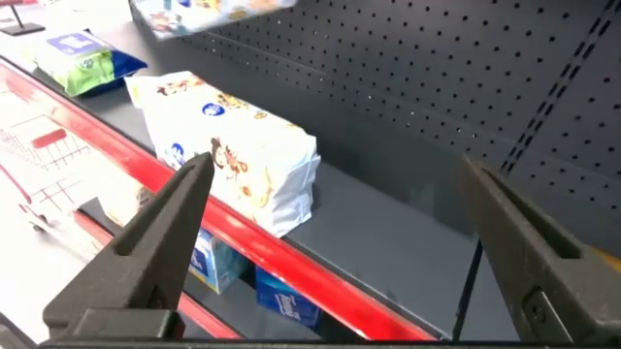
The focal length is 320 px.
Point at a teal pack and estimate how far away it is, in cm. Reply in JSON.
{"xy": [87, 66], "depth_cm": 50.8}
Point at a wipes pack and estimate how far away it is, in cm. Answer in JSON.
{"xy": [201, 121], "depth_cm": 31.9}
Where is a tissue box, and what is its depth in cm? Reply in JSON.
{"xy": [278, 299], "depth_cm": 65.4}
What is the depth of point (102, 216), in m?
0.813
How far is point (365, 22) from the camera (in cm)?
47.4
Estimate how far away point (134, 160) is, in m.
0.433
